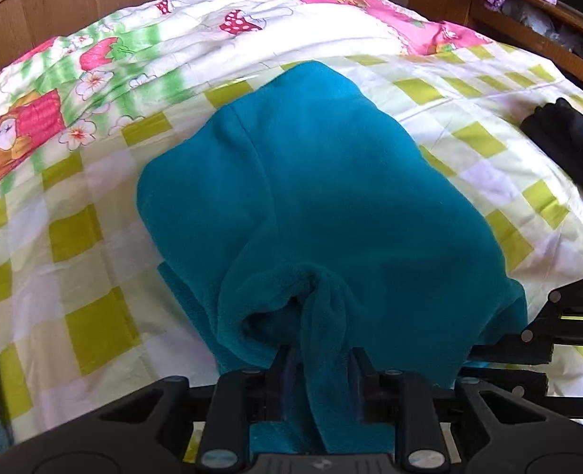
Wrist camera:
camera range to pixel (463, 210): 9 inches
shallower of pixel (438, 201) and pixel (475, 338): Pixel (475, 338)
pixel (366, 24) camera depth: 21 inches
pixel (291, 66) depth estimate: 17 inches
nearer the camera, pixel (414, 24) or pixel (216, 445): Pixel (216, 445)
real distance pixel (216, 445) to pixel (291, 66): 18 inches
